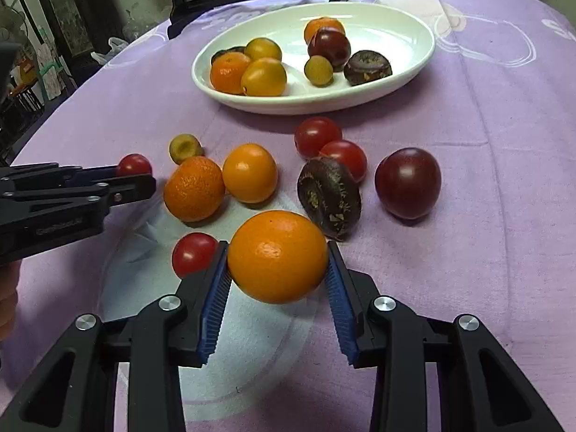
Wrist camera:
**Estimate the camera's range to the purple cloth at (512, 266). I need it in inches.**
Roughly 4.5 in.

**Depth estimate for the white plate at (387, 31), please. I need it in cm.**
Roughly 29.6 cm.

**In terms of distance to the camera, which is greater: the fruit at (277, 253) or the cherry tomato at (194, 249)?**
The cherry tomato.

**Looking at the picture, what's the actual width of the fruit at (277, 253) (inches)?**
Roughly 1.5 in.

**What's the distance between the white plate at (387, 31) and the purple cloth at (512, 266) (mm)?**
Roughly 287 mm.

